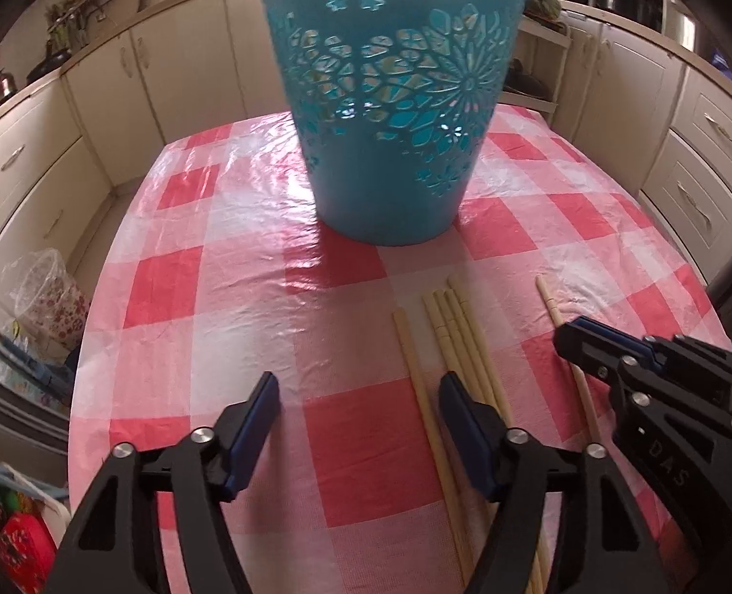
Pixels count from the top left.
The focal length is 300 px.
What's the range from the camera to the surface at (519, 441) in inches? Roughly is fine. Looks like 3 inches.
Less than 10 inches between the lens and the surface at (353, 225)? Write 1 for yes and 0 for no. 1
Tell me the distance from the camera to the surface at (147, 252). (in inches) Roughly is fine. Roughly 7 inches from the viewpoint.
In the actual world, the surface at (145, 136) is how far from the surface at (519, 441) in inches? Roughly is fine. Just about 54 inches.
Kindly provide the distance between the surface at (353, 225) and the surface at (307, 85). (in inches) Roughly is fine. It's about 3 inches.
